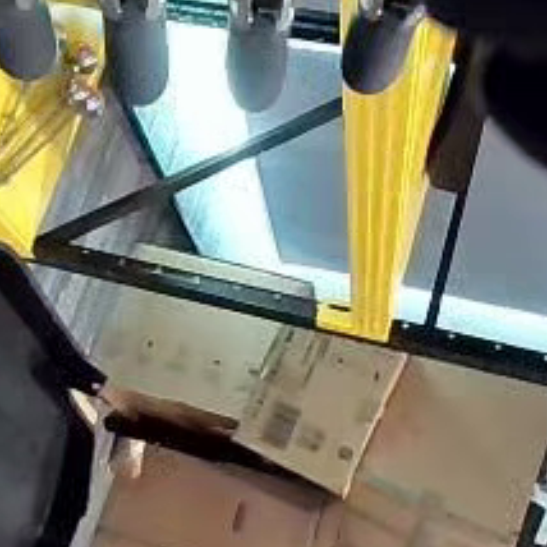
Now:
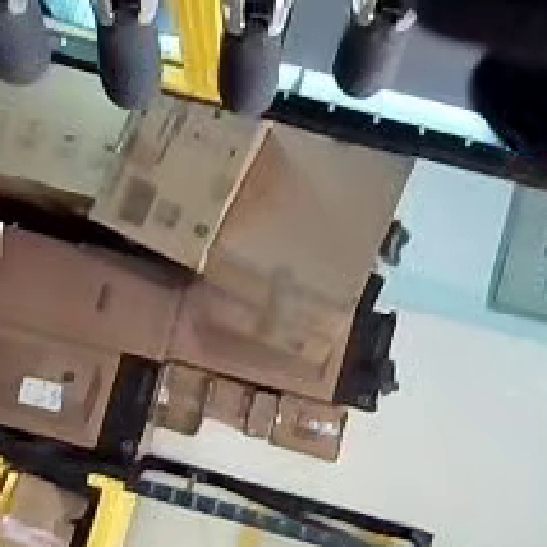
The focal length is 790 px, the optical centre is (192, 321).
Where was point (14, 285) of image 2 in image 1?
[151, 501]
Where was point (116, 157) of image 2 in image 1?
[260, 381]
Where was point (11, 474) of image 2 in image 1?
out of view
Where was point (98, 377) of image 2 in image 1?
out of view
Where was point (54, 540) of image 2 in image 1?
out of view
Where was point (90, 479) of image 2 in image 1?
out of view
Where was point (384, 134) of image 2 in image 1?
out of view
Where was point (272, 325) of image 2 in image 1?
out of view
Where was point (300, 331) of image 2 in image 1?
out of view
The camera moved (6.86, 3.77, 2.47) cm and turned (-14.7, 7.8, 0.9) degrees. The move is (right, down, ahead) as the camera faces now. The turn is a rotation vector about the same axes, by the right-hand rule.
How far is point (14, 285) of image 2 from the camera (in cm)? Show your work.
Match in image 1: (151, 501)
Lens distortion: small
Corrected for the turn = (151, 501) rotated by (14.7, -7.8, -0.9) degrees = (45, 298)
Parallax in x = 45 − 14 = 31 px
Pixels from centre = 45 − 192 = -147 px
Depth = (focal length × move right − pixels from centre × move ahead) ÷ parallax = (790 × 6.86 − (-147) × 2.47) ÷ 31 = (5419.4 − (-363.09)) ÷ 31 = 5782.49 ÷ 31 = 186.5 cm
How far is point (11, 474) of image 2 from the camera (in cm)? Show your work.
Match in image 1: out of view, so can't triangulate
Estimated depth ≈ 178.1 cm
